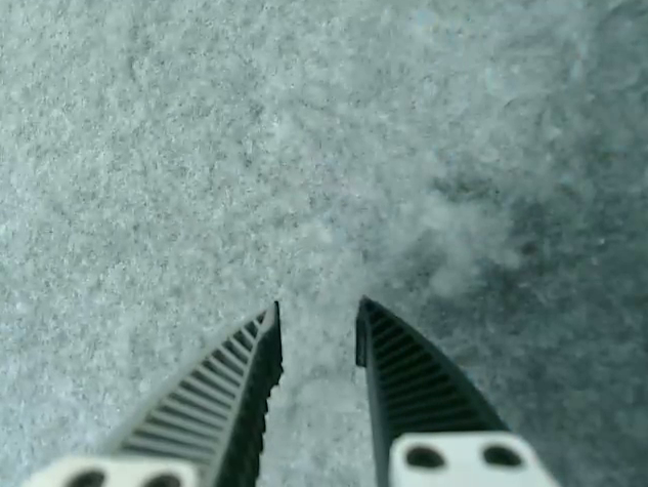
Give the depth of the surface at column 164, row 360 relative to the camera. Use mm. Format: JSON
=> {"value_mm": 188}
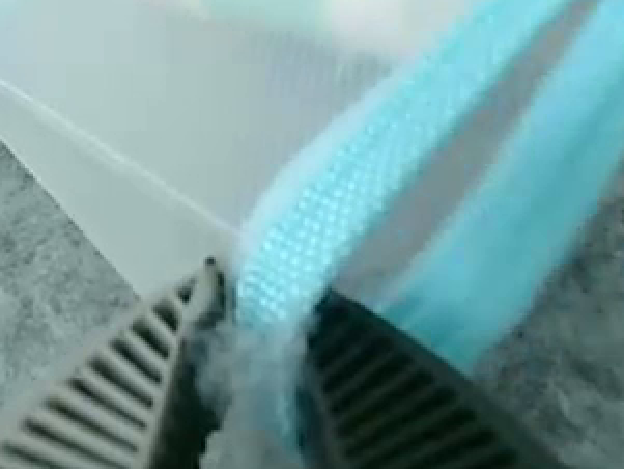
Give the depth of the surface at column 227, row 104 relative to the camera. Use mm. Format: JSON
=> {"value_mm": 212}
